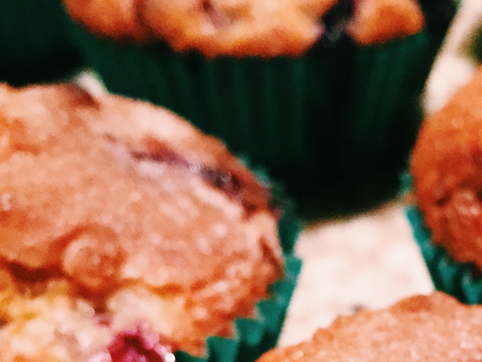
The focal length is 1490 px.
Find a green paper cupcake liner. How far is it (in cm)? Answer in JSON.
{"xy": [292, 108], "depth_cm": 28.5}
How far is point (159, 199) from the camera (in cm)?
23.4
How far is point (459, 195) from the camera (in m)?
0.247
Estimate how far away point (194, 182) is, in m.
0.241
